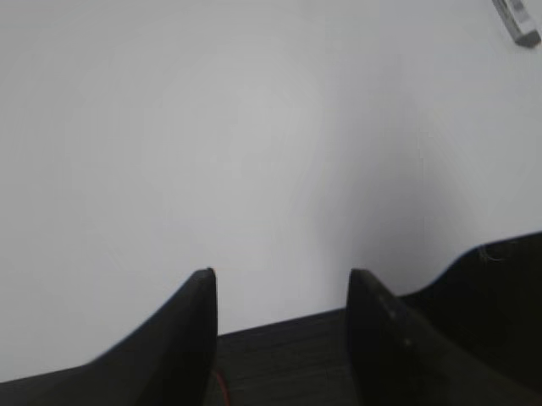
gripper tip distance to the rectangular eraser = 27.8 centimetres
